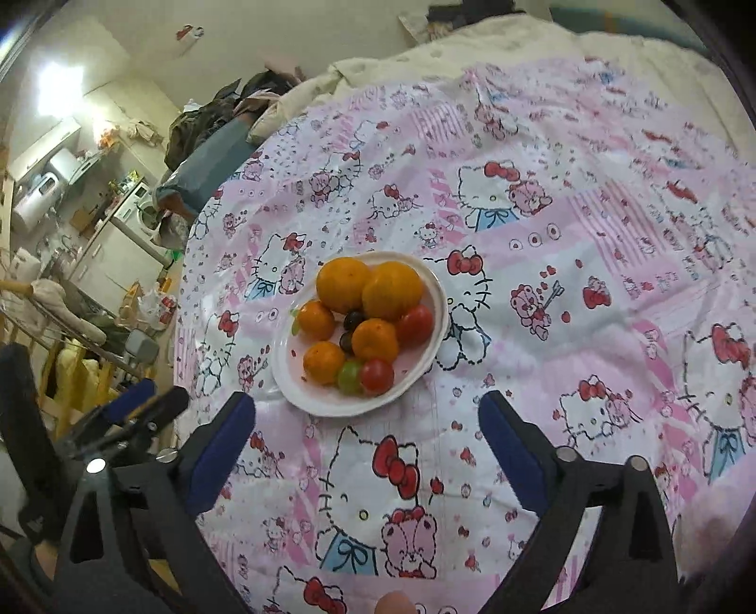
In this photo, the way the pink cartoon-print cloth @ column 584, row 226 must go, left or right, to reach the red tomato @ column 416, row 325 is left.
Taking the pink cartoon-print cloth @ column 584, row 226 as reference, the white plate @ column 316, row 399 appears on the left side in the photo.
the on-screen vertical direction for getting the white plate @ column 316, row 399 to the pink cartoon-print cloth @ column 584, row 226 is up
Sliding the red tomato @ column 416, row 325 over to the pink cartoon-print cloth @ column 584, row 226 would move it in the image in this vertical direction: up.
